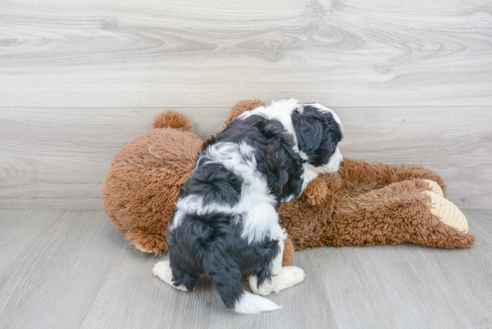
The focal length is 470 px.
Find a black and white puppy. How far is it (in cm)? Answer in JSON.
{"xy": [249, 201], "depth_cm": 66.5}
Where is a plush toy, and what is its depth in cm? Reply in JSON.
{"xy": [303, 217], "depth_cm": 82.1}
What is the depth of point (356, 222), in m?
0.828
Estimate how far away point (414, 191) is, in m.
0.835
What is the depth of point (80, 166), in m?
0.957
